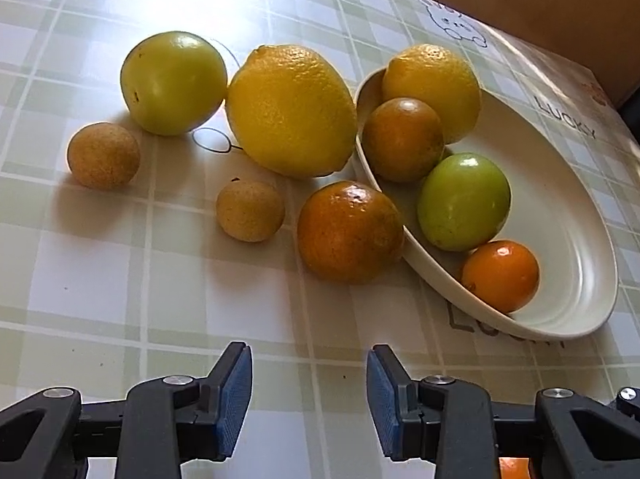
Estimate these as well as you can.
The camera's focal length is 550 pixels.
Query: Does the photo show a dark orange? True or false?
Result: True
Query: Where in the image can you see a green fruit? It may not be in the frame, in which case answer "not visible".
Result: <173, 82>
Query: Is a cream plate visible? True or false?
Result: True
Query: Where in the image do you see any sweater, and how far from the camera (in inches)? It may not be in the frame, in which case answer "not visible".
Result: not visible
